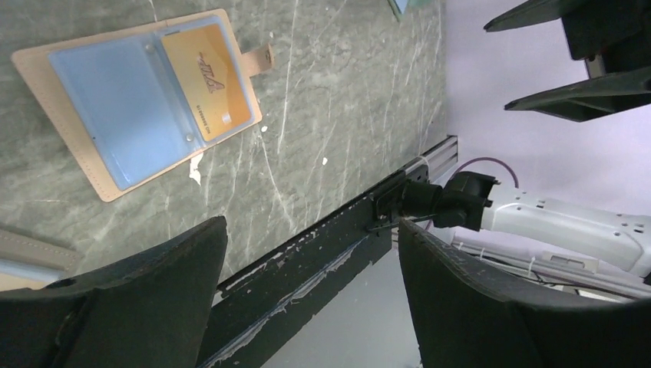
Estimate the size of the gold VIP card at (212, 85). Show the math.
Physical size ≈ 8.6 cm
Opposite edges: (189, 30), (231, 129)
Size in pixels = √((231 - 189)² + (129 - 30)²) = 108 px
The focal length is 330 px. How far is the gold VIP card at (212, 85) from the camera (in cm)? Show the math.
Depth = focal length × physical size / size in pixels = 330 × 8.6 / 108 = 26.3 cm
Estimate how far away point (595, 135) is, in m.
0.616
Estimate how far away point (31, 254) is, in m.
0.203
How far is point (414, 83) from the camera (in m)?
0.591
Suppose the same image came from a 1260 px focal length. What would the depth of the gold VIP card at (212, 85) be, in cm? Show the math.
Depth = focal length × physical size / size in pixels = 1260 × 8.6 / 108 = 100.3 cm
